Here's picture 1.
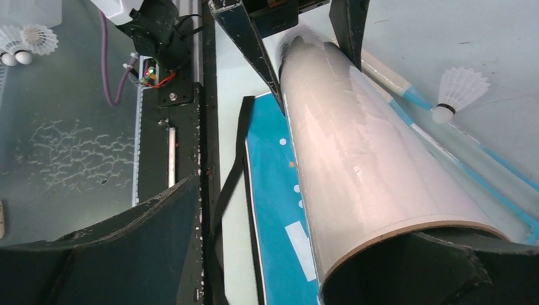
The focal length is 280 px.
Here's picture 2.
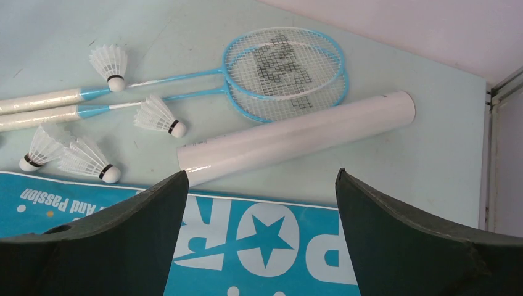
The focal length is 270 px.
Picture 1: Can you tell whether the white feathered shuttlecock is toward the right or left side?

Right

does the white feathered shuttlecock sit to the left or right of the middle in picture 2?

Left

